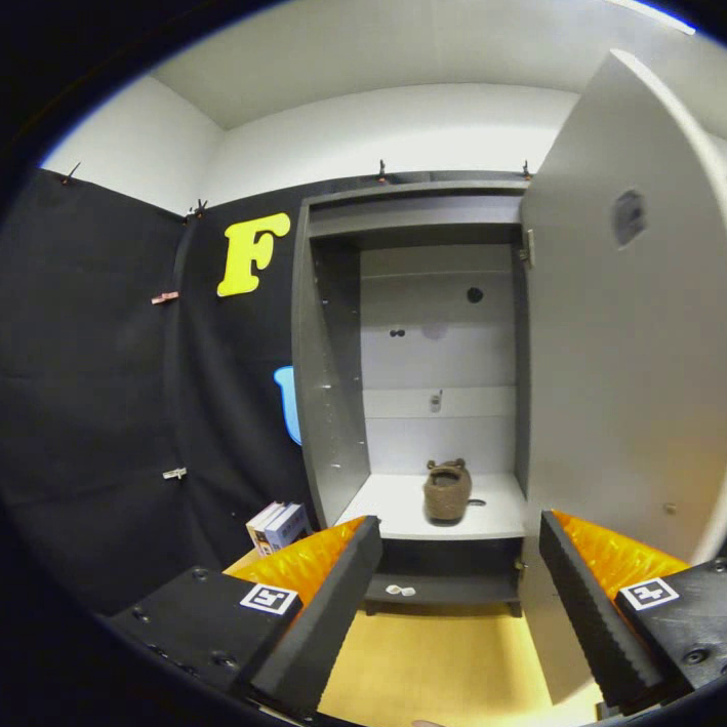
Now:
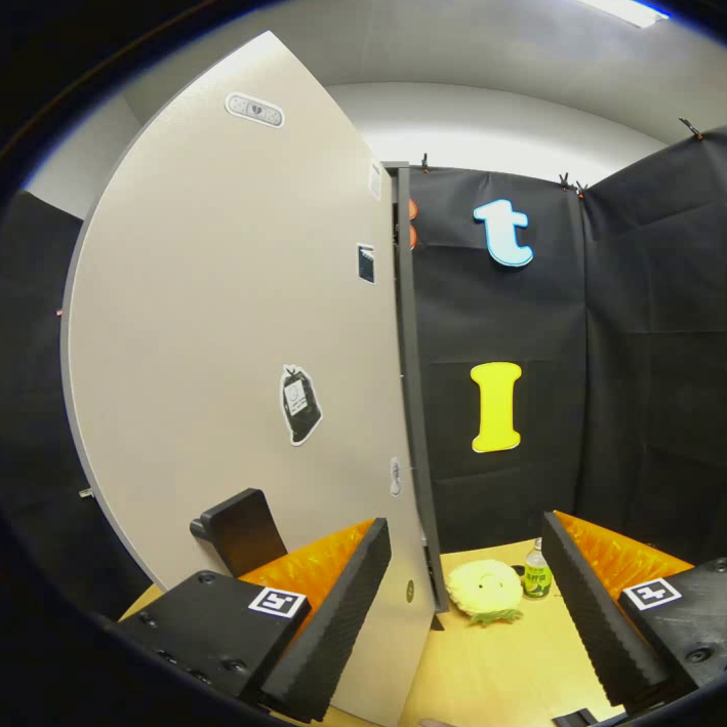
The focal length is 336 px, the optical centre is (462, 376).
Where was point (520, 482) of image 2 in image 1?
hidden
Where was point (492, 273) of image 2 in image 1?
hidden
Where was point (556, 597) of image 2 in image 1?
hidden
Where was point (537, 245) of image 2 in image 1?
hidden
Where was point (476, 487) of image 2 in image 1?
hidden
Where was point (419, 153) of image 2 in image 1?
[523, 156]
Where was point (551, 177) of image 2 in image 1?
hidden
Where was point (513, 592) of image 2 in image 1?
hidden
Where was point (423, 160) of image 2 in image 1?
[529, 164]
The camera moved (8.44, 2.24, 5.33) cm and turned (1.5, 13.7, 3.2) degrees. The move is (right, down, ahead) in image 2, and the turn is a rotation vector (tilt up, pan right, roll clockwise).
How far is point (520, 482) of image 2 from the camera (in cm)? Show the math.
Same point in image 1: hidden, so can't triangulate
Depth by eye ≈ 102.6 cm
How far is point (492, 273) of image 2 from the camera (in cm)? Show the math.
Same point in image 1: hidden, so can't triangulate
Depth by eye ≈ 94.7 cm
